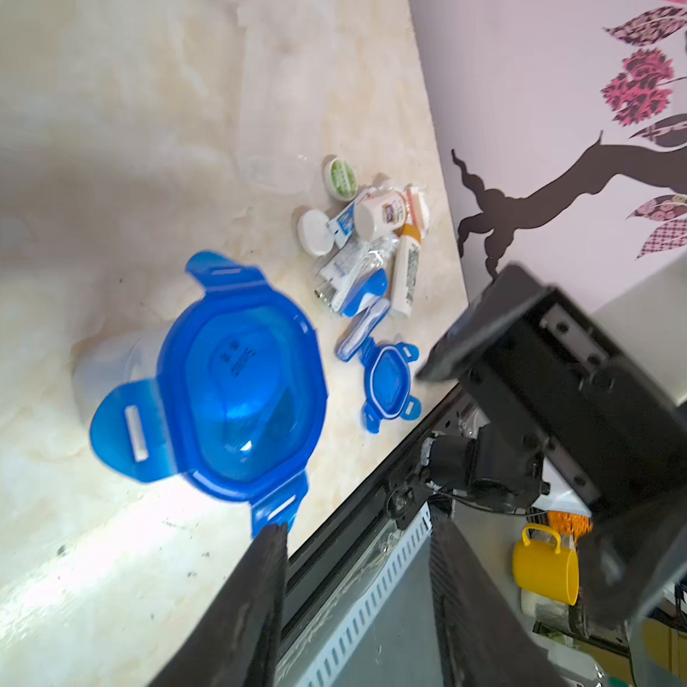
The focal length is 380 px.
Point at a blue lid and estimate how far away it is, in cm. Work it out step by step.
Pixel: (237, 392)
Opposite edges: (188, 479), (275, 291)
Apparent size = √((275 − 188)² + (479 − 291)²) = 207 px
True size ≈ 8.4 cm
Distance from the camera = focal length × true size ÷ apparent size = 380 × 8.4 ÷ 207 = 15.4 cm
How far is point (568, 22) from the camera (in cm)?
56.8
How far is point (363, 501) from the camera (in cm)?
43.8
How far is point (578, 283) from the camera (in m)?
0.659
